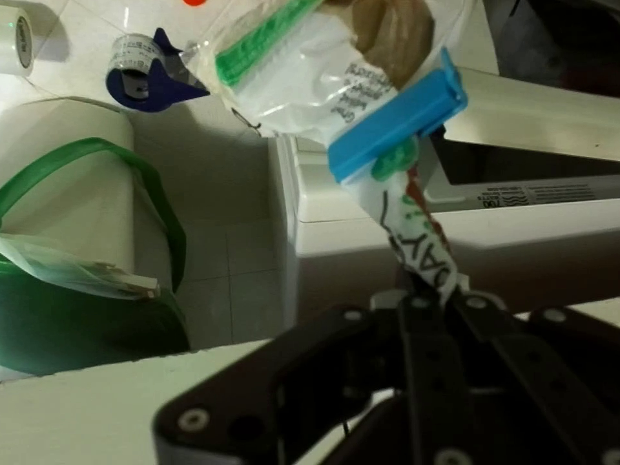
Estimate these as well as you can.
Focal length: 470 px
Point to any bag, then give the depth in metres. x=316, y=83, 0.14m
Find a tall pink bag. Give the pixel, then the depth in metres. Not in this picture
